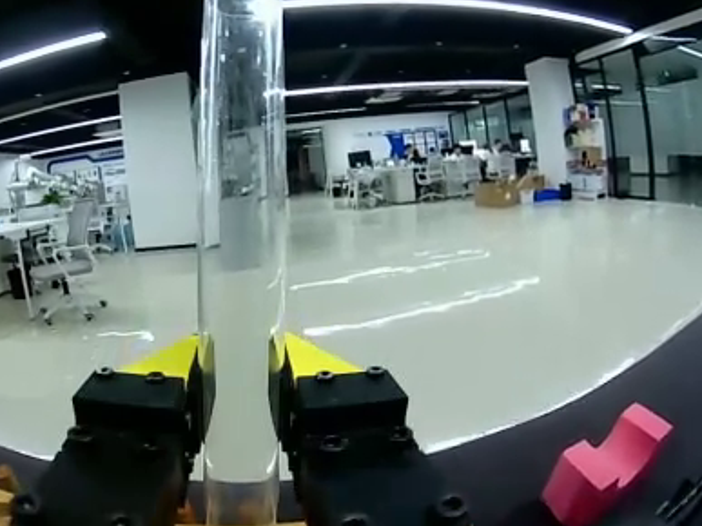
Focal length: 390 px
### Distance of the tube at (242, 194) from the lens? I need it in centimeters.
~8.6 centimeters

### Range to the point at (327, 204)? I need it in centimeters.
~555.0 centimeters

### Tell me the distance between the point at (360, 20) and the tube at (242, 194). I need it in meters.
~4.679 meters

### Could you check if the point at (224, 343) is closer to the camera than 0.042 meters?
no

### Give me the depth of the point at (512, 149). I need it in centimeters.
~593.0 centimeters

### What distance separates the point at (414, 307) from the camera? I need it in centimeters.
~257.1 centimeters

